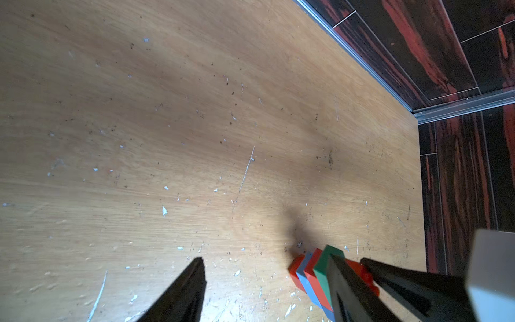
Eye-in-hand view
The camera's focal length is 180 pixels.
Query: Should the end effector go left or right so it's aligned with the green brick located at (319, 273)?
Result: Right.
